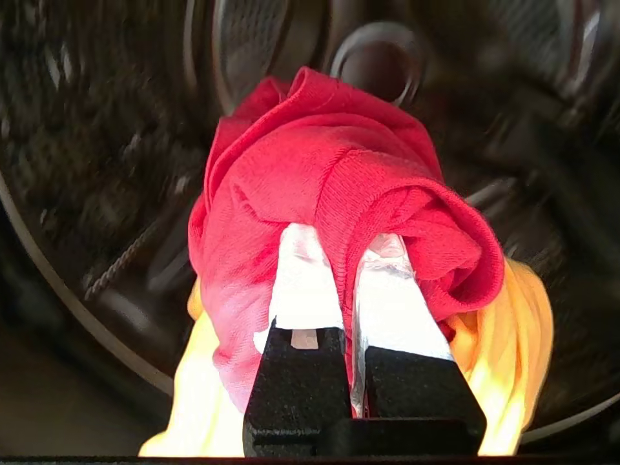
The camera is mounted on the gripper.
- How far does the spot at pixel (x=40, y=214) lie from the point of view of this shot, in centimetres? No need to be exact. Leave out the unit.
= 31
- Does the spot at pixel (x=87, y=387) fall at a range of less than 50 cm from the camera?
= yes
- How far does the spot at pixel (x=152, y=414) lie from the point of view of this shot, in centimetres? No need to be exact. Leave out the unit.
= 31
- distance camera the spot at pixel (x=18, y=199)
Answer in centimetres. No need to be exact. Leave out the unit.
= 29
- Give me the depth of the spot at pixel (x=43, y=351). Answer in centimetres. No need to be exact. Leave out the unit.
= 28
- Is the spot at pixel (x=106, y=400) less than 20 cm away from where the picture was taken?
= no
